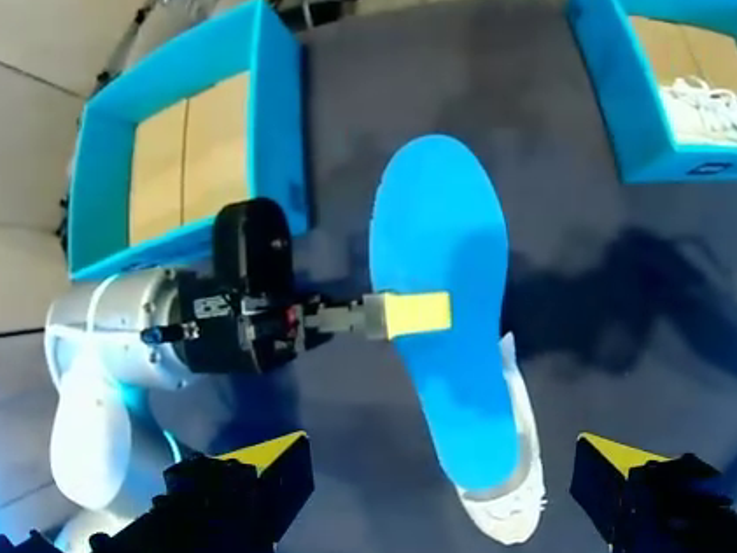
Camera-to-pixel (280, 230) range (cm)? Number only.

25.3

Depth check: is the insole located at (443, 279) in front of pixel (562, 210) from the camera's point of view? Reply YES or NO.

YES

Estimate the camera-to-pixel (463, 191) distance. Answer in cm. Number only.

23.2

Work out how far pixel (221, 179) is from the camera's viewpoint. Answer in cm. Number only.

51.2

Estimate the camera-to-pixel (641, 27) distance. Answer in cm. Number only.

35.9

